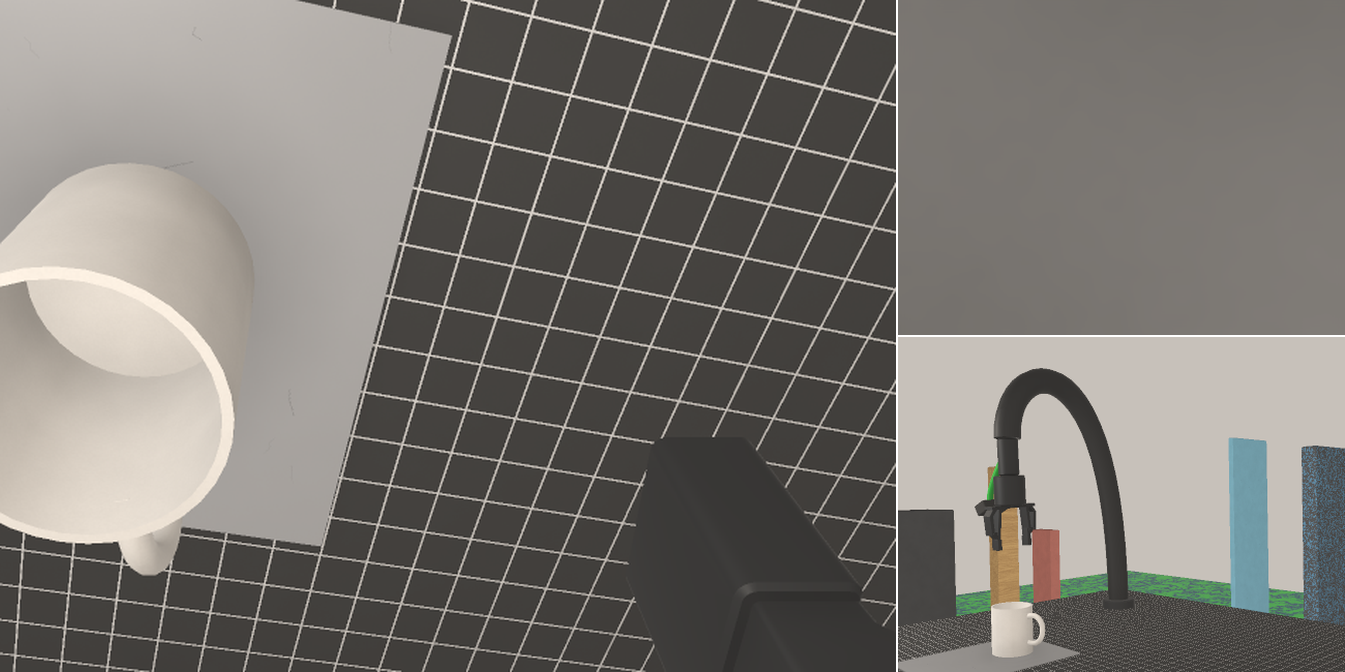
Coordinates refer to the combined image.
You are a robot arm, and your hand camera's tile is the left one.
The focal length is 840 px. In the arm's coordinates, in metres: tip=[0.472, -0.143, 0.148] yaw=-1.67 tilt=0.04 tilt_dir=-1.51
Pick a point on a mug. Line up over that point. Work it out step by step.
Mug: at (92, 364)
Spot straight below the gripper: (301, 119)
Offset right in the picture ≈ -0.076 m
Offset up in the picture ≈ -0.083 m
Picture right, in the arm's axes = (cos(yaw), sin(yaw)) = (cos(-1.67), sin(-1.67)) = (-0.099, -0.995)
Picture up, in the arm's axes = (-sin(yaw), cos(yaw)) = (0.995, -0.099)
Move = offset right · picture right + offset up · picture up = -0.076 · (-0.099, -0.995) + (-0.083) · (0.995, -0.099) = (-0.075, 0.084) m
New position = tip + move = (0.472, -0.143) + (-0.075, 0.084) = (0.397, -0.059) m
Length of the move = √((-0.075)² + 0.084²) = 0.113 m
Lined up to begin with (within 0.02 m)? 0.113 ≥ 0.02, so no
